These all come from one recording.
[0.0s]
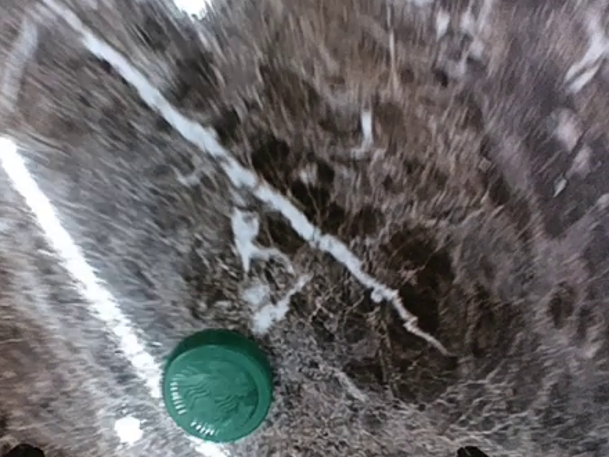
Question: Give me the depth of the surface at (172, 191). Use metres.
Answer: 0.154

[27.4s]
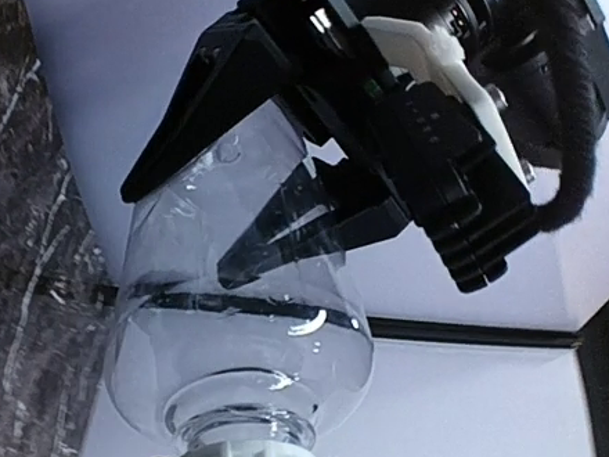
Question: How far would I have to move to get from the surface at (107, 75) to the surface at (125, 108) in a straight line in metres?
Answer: 0.050

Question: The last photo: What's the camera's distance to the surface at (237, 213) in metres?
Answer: 0.122

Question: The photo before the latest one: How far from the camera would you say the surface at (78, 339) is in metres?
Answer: 0.156

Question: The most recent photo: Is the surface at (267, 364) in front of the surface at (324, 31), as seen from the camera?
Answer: Yes

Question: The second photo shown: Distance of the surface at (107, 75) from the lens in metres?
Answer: 0.495

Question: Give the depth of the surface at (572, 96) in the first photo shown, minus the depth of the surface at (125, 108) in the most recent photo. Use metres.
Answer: -0.366

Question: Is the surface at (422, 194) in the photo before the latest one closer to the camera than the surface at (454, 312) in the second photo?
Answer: Yes

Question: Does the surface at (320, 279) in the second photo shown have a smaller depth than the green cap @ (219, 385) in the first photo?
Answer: Yes

